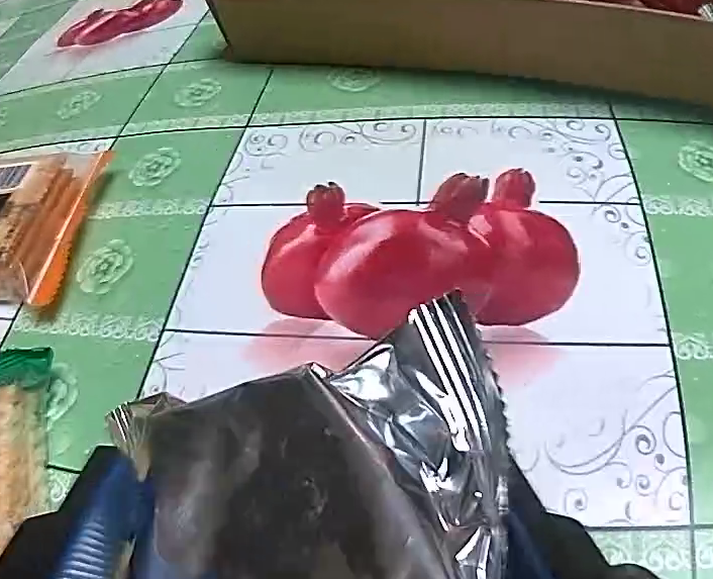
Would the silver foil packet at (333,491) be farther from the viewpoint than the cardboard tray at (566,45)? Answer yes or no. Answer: no
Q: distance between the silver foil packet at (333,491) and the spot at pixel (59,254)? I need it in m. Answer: The real-world distance between the silver foil packet at (333,491) and the spot at pixel (59,254) is approximately 0.130 meters.
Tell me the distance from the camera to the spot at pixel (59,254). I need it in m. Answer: Seen from the camera, the spot at pixel (59,254) lies at a depth of 0.180 meters.
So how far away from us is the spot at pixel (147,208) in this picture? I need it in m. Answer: From the lens, the spot at pixel (147,208) is about 0.205 meters away.
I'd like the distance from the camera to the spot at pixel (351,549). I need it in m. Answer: The scene depth at the spot at pixel (351,549) is 0.091 meters.
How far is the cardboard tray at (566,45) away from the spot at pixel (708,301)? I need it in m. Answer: The straight-line distance between the cardboard tray at (566,45) and the spot at pixel (708,301) is 0.102 meters.
